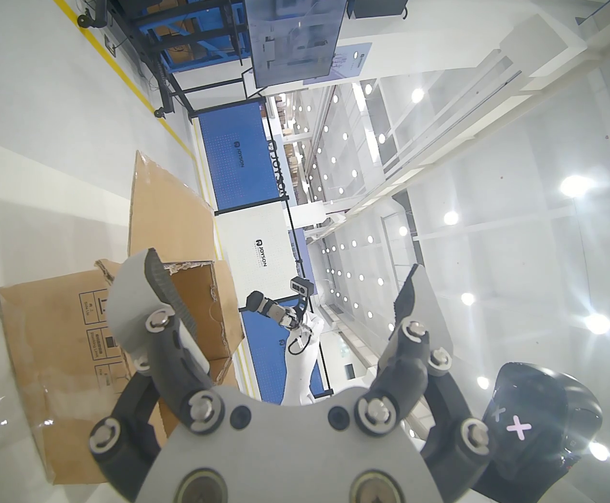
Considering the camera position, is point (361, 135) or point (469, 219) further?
point (361, 135)

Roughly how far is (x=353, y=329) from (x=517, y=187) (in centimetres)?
494.7

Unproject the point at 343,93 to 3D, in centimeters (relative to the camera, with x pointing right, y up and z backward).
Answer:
(91.0, 376.8, -548.6)

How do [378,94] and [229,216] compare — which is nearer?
[229,216]

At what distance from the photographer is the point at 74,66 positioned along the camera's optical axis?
1092 millimetres

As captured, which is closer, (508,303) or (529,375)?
(529,375)

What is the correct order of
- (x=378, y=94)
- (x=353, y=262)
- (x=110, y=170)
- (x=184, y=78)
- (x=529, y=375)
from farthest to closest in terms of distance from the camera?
(x=353, y=262) → (x=378, y=94) → (x=184, y=78) → (x=110, y=170) → (x=529, y=375)

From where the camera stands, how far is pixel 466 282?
4.146 m

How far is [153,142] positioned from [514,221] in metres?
4.791

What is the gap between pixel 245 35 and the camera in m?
2.057

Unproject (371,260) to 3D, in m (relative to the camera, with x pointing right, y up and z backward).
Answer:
(1.778, -0.247, -6.258)

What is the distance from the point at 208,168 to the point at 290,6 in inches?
83.51

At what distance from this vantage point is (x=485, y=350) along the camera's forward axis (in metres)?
3.945

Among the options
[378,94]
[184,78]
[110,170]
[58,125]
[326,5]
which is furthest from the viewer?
[378,94]

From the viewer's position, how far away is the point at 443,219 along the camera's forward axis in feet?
14.343

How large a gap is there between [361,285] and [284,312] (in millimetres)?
6314

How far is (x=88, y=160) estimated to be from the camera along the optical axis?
1.128 m

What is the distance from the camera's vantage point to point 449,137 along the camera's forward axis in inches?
147.03

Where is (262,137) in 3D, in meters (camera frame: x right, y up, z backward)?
(-0.611, 1.622, -3.256)

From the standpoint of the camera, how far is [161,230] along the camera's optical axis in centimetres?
27.3

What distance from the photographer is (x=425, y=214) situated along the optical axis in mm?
4650

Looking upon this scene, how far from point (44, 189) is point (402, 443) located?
1.555 feet

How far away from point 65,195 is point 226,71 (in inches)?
128.11
